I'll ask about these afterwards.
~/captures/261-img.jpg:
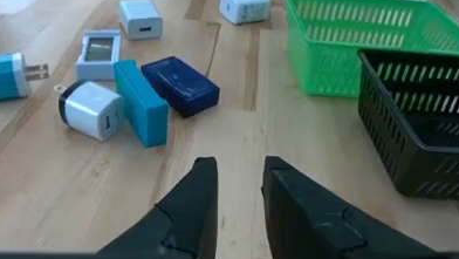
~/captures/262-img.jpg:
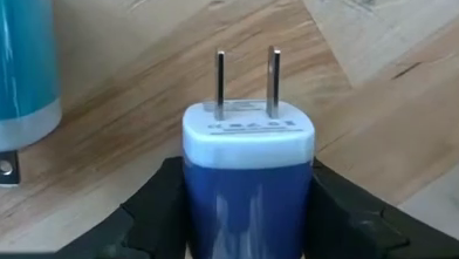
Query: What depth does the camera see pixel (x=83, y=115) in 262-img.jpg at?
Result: Around 3.9 inches.
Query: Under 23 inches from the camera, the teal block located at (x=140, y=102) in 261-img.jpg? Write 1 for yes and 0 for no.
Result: 1
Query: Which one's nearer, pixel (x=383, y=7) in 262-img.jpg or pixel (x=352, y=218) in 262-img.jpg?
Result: Pixel (x=352, y=218) in 262-img.jpg.
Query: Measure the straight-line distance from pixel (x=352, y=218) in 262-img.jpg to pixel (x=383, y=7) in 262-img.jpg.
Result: Around 2.4 inches.
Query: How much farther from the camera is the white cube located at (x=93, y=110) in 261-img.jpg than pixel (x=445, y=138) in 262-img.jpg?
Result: 4.7 inches.
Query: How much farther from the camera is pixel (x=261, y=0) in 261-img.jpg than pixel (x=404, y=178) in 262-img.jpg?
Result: 11.6 inches.
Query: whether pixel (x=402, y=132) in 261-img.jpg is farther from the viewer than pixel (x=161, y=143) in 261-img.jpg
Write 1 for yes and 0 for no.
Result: 0
